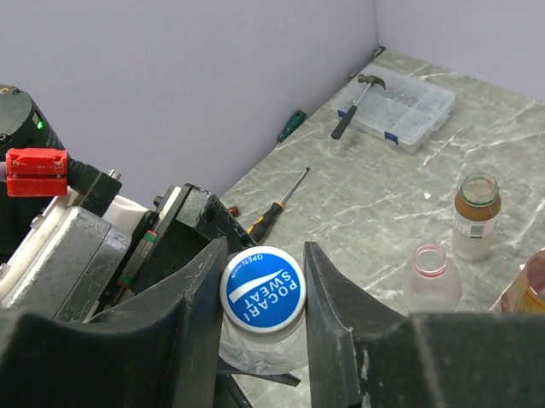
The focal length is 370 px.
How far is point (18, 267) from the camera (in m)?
0.12
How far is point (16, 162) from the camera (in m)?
0.13
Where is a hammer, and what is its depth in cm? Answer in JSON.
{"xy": [370, 79], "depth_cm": 74.4}
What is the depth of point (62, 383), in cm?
4.4
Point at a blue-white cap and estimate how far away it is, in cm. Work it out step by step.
Location: (264, 280)
Endpoints: (263, 246), (263, 340)
Span in the image = 340 - 246 = 94 px
True span ≈ 3.0 cm
Depth = focal length × true span / span in the image = 370 × 3.0 / 94 = 11.8 cm
